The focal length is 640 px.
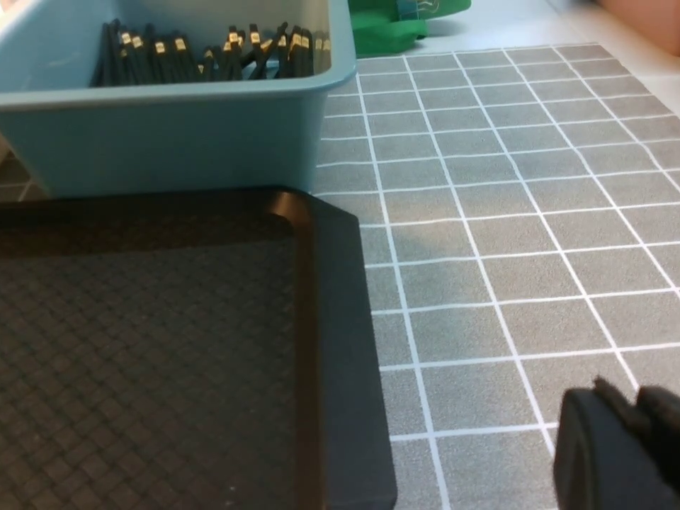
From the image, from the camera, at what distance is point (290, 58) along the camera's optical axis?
55.5 cm

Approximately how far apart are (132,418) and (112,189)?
182 mm

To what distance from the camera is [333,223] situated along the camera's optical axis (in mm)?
364

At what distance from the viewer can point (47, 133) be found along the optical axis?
0.38 metres

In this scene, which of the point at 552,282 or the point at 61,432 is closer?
the point at 61,432

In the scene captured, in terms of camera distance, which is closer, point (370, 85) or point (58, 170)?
point (58, 170)

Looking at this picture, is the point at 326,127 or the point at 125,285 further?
the point at 326,127

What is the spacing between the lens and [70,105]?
35.9cm

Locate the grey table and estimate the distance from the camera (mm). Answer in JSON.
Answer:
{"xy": [550, 234], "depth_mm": 399}

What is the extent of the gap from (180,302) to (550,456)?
20.4 centimetres

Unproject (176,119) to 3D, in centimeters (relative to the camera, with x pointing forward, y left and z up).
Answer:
(37.7, 9.3, 7.8)

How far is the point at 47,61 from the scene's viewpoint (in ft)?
1.56

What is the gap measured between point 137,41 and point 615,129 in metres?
0.41

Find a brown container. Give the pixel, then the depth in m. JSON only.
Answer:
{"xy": [671, 25], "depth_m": 0.601}

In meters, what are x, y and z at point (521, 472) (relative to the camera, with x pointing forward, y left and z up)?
(0.269, -0.077, -0.093)

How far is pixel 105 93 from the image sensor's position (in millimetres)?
361

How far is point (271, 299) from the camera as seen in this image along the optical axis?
0.35m

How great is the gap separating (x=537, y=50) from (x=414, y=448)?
489 mm

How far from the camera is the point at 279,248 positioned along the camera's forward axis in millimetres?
389
